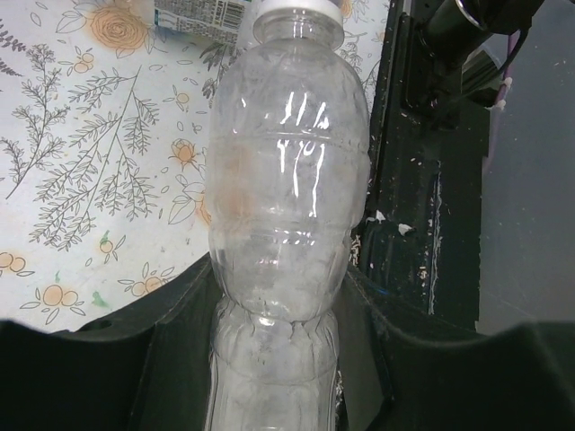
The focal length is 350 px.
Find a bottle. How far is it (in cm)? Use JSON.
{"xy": [287, 180], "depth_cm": 9.1}
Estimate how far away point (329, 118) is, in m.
0.095
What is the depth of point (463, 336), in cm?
6.6
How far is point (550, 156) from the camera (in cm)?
42.3
